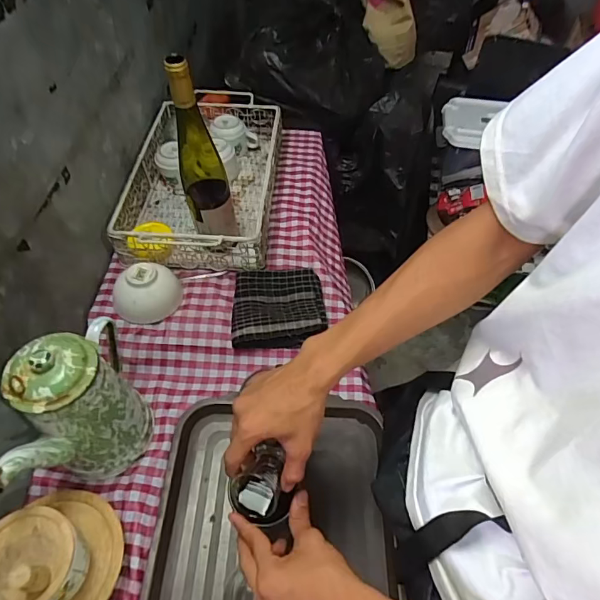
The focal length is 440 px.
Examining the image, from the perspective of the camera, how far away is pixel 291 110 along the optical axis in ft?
3.261

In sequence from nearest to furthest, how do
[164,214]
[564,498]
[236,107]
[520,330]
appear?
[564,498], [520,330], [164,214], [236,107]

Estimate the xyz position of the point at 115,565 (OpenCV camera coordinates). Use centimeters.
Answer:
(-21.4, 30.8, 50.9)

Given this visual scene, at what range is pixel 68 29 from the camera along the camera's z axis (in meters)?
0.598

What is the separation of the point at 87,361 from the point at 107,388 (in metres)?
0.045

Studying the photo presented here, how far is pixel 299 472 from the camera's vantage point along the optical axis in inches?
16.33

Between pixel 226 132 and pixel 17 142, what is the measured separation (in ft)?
1.448

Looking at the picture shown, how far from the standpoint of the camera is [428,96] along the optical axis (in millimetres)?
1416

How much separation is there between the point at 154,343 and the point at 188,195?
0.249m

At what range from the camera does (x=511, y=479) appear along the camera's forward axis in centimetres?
31.0

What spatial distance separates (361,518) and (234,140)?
0.734 m

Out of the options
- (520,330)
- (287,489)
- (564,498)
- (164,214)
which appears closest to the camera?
(564,498)

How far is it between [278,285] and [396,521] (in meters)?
0.399

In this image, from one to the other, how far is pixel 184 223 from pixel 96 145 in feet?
0.639

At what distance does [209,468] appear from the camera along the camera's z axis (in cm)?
60.0

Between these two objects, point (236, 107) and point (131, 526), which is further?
point (236, 107)

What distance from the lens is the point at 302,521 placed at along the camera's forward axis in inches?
16.71

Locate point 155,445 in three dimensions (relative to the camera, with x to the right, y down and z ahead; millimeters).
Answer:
(-202, 204, 615)

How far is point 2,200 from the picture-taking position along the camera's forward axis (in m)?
0.496

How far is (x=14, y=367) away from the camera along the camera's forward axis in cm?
46.5

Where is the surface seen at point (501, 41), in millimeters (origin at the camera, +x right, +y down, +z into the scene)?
(612, -786, 1339)

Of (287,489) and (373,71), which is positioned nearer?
(287,489)

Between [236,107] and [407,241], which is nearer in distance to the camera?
[236,107]
